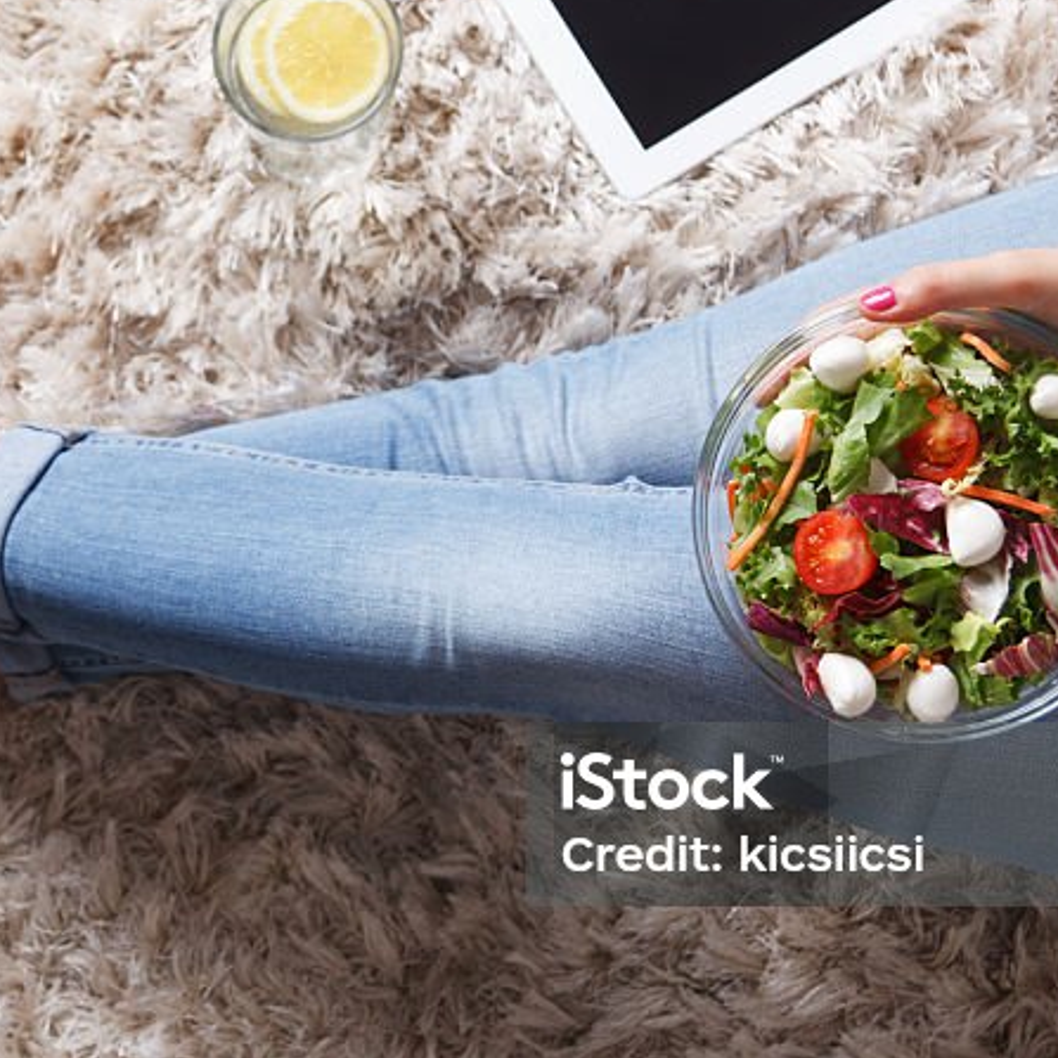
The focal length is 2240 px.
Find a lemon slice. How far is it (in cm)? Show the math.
Location: (313, 55)
Opposite edges: (240, 57), (389, 50)
Span in the image = √((389 - 240)² + (57 - 50)²) = 149 px
Actual span ≈ 7.5 cm
Depth = focal length · actual span / span in the image = 2240 · 7.5 / 149 = 112.8 cm
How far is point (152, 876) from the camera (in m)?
1.114
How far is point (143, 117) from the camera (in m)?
1.134
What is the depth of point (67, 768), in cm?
112.1
